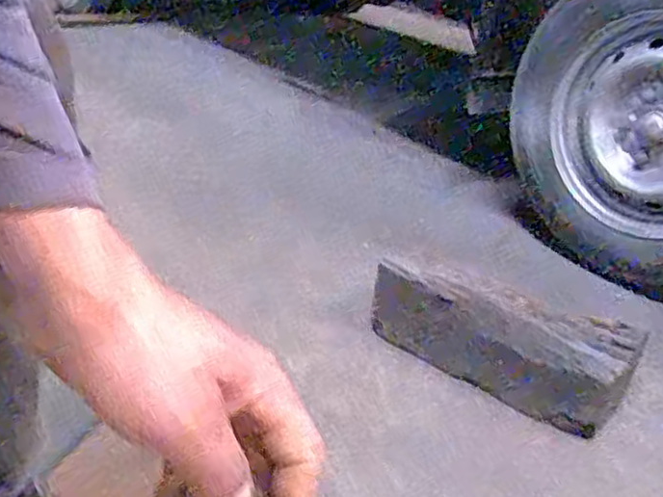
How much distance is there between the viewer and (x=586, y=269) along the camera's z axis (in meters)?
1.460

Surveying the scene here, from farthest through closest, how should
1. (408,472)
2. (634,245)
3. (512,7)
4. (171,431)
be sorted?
(512,7) → (634,245) → (408,472) → (171,431)

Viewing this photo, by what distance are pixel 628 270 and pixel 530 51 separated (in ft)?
1.653

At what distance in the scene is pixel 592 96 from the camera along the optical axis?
4.613 feet

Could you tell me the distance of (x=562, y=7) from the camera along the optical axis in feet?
4.693

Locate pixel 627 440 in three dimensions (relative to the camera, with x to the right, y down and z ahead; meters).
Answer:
(0.449, 0.291, 1.056)

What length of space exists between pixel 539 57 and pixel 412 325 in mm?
700

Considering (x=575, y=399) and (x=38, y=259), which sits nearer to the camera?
(x=38, y=259)

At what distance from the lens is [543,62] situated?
1.464m

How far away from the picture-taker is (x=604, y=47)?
1.375m

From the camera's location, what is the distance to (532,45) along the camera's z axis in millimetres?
1484

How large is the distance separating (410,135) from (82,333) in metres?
1.589

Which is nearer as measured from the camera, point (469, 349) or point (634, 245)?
point (469, 349)

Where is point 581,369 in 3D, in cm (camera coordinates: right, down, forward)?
(34.7, 16.8, 96.8)

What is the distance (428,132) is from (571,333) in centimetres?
87.3

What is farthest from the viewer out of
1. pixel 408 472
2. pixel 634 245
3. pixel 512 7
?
pixel 512 7

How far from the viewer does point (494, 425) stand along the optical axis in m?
1.038

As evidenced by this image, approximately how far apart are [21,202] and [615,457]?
972mm

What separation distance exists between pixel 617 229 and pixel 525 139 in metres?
0.281

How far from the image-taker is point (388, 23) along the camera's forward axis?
67.44 inches

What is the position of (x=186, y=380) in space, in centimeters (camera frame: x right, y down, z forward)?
(-5.6, 5.1, 27.1)

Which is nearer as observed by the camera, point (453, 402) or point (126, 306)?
point (126, 306)

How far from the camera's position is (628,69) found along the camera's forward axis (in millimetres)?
1343
